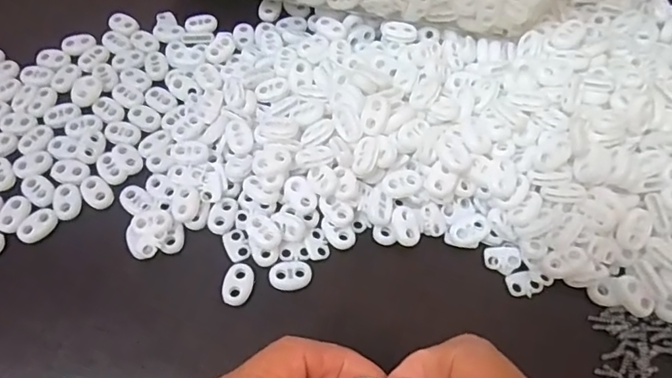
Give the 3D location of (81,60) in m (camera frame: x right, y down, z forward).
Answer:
(-0.170, -0.086, 0.338)

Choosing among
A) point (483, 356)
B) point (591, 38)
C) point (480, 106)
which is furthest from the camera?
point (591, 38)

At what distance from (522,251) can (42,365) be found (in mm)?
256

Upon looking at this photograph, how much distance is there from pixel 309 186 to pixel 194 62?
0.12 meters

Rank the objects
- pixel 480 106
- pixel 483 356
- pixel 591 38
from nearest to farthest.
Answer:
pixel 483 356, pixel 480 106, pixel 591 38

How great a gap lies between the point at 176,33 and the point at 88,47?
0.196 feet

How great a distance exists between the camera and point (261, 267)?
28.6cm

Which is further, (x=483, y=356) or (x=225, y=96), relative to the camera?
(x=225, y=96)

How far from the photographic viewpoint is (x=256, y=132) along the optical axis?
1.008ft

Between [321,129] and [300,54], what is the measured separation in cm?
6.1

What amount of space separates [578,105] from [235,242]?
20.7 cm

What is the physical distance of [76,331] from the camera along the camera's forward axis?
26.6 centimetres

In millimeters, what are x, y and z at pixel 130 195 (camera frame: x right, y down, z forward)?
(-119, 4, 297)

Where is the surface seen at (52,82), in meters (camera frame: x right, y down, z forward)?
(-0.184, -0.069, 0.328)

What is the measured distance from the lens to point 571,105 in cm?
30.7

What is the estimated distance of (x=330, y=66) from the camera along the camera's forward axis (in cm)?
32.2

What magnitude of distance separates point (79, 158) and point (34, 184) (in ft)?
0.10

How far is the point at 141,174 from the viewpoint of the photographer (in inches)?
12.02

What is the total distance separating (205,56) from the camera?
1.120 feet

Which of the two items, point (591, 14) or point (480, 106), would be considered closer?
point (480, 106)

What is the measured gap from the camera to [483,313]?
11.28 inches

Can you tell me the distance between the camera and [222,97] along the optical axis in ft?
1.06

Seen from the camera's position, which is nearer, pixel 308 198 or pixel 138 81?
pixel 308 198
